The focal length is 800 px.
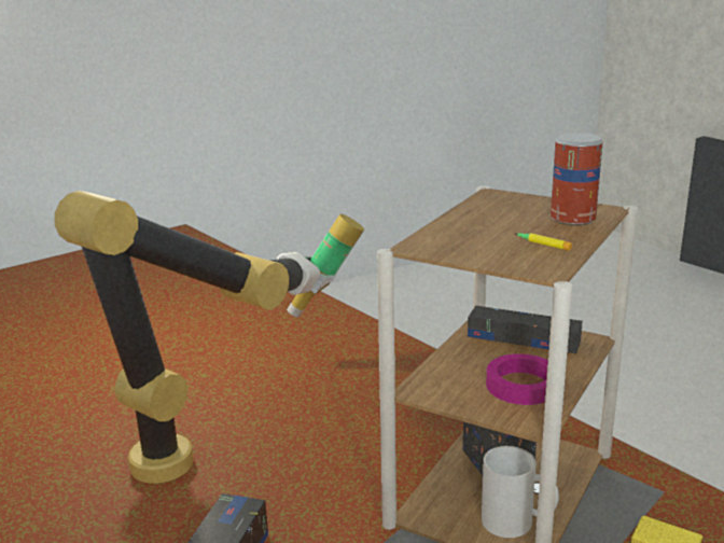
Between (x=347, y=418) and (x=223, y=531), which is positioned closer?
(x=223, y=531)

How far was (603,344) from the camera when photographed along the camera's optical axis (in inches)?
50.15

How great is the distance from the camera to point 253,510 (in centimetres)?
117.5

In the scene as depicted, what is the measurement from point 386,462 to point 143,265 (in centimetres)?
130.4

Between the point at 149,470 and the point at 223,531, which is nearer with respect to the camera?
the point at 223,531

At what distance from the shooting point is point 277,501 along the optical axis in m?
1.294

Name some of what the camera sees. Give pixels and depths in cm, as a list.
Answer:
- can (575, 178): 110.8 cm
- mug (509, 492): 115.7 cm
- bottle (330, 255): 160.9 cm
- box (518, 328): 126.8 cm

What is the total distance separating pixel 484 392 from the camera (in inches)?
45.17

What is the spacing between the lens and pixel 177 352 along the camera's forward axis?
1778mm

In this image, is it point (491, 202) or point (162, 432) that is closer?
point (491, 202)

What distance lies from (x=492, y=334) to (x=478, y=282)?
0.123 m

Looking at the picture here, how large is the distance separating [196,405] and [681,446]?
1.702m

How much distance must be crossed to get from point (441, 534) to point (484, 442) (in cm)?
17.4

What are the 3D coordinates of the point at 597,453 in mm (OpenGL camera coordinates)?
(410, -316, -1375)

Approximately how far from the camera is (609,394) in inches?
52.11

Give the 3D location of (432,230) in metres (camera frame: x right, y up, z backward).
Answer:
(0.101, 0.059, -1.136)

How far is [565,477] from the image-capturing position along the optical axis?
4.314 feet

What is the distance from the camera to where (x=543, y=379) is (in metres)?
1.176
